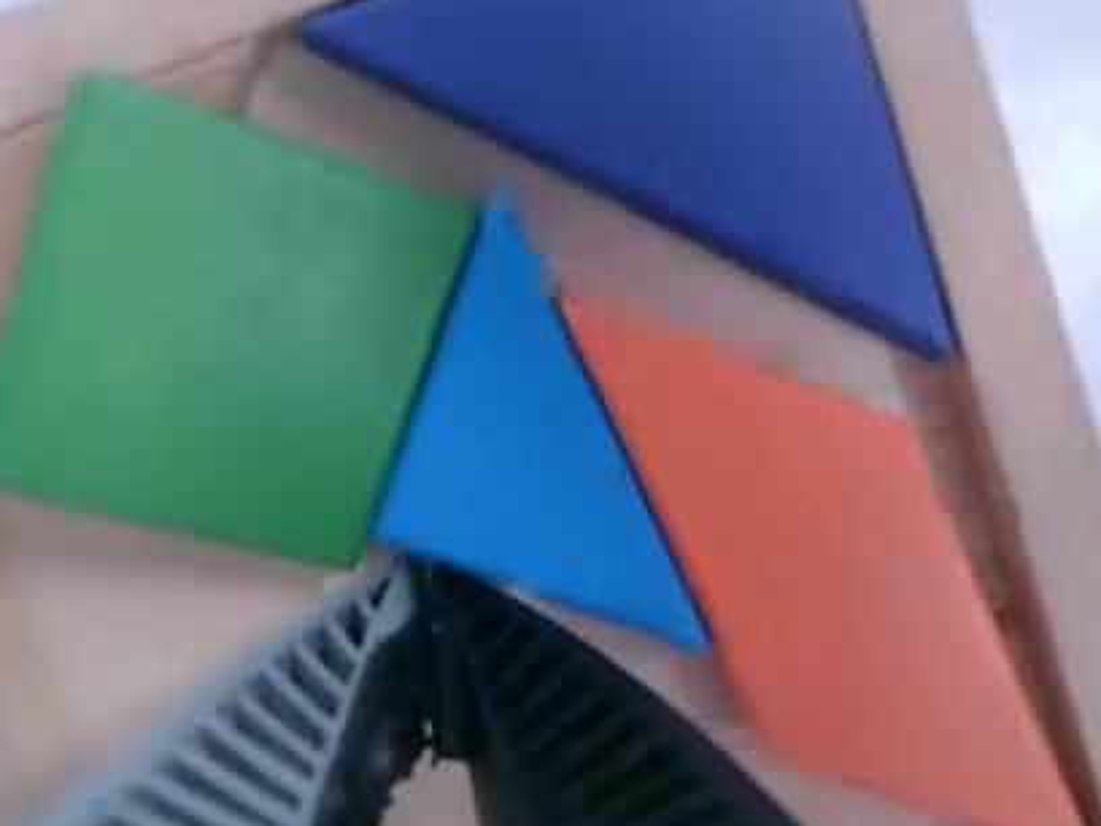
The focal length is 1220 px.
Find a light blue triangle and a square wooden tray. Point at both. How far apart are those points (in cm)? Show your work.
Light blue triangle: pixel (524, 449), depth ~ 11.4 cm
Square wooden tray: pixel (1024, 276), depth ~ 11.3 cm
Gap across the image ~ 4.9 cm
Depth gap = 11.4 - 11.3 = 0.1 cm
Distance = sqrt(gap across the image**2 + depth gap**2) = sqrt(4.9**2 + 0.1**2) = 4.9 cm
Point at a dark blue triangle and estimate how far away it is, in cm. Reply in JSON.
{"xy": [673, 44], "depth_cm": 10.9}
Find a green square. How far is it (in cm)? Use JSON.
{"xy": [214, 327], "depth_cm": 11.1}
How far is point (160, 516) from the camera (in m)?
0.113
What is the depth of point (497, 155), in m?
0.116
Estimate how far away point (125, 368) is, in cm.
11.1
